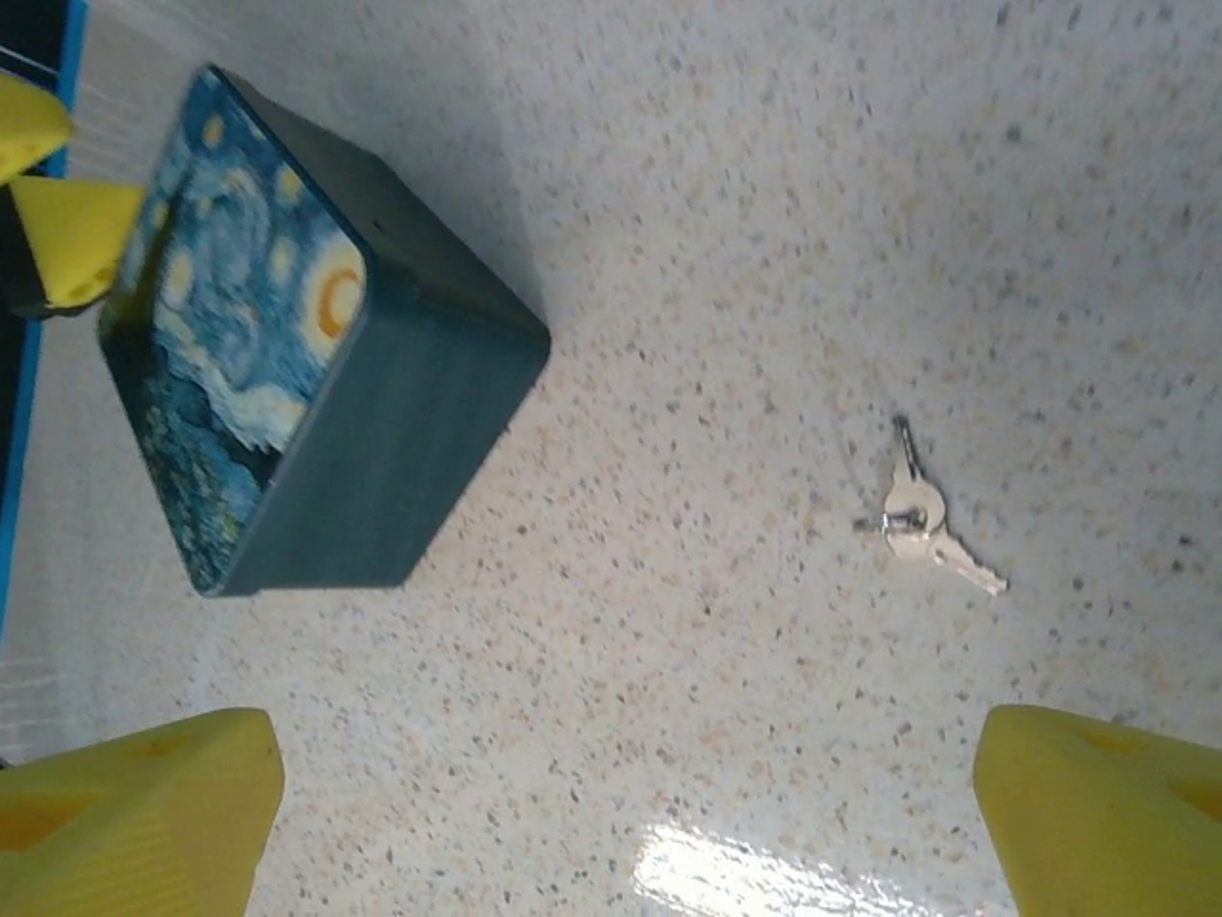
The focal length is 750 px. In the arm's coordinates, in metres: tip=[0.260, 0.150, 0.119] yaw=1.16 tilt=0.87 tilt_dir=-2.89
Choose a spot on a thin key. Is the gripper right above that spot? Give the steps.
Thin key: at (948, 553)
Where the gripper would land: (895, 675)
Gap right in the image ≈ 0.015 m
Gap up in the image ≈ 0.029 m
Image right, in the arm's axes = (cos(yaw), sin(yaw)) = (cos(1.16), sin(1.16)) = (0.399, 0.917)
Image up, in the arm's axes = (-sin(yaw), cos(yaw)) = (-0.917, 0.399)
Move = gap right × image right + gap up × image up = 0.015 × (0.399, 0.917) + 0.029 × (-0.917, 0.399) = (-0.021, 0.025) m
Target = tip + move = (0.260, 0.150) + (-0.021, 0.025) = (0.239, 0.175) m
Distance to move = √((-0.021)² + 0.025²) = 0.033 m
Lined up (within 0.02 m)? 0.033 ≥ 0.02, so no
